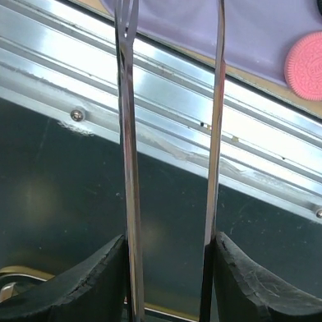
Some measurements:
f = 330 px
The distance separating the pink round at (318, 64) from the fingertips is 0.16 metres.
